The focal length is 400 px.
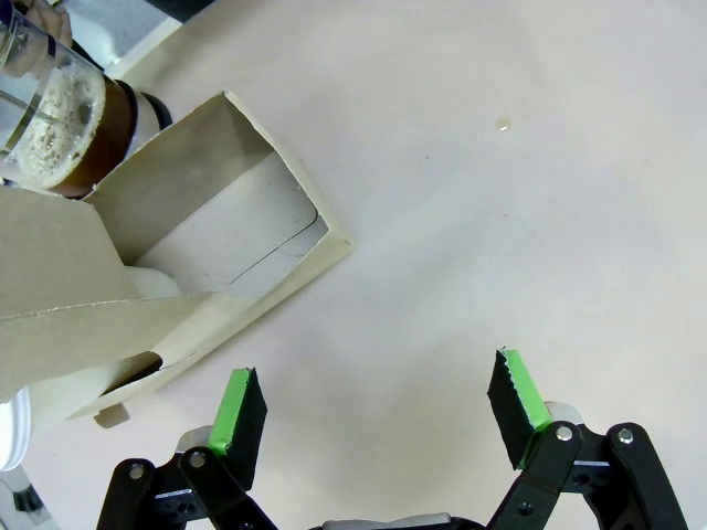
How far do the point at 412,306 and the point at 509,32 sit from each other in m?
0.208

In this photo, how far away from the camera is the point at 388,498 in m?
0.229

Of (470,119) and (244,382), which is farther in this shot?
(470,119)

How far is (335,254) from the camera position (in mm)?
228

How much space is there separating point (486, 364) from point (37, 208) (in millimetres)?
245

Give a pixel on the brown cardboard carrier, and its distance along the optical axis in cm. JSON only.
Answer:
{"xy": [167, 254], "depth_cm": 26.3}

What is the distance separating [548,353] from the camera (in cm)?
22.1

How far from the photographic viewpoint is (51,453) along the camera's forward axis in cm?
27.2

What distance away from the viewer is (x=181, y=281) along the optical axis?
259 millimetres

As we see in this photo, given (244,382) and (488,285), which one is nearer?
(244,382)

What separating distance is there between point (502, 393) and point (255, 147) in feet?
0.647

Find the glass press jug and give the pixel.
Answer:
(65, 122)

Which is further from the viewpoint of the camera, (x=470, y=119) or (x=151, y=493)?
(x=470, y=119)

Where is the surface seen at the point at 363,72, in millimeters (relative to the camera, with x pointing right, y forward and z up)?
(7, 251, 136)

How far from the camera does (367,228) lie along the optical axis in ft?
0.798

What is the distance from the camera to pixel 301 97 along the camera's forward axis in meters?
0.256

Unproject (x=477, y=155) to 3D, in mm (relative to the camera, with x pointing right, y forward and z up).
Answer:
(78, 236, 73)

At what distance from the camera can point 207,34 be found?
274mm

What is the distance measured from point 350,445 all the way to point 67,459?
267 millimetres
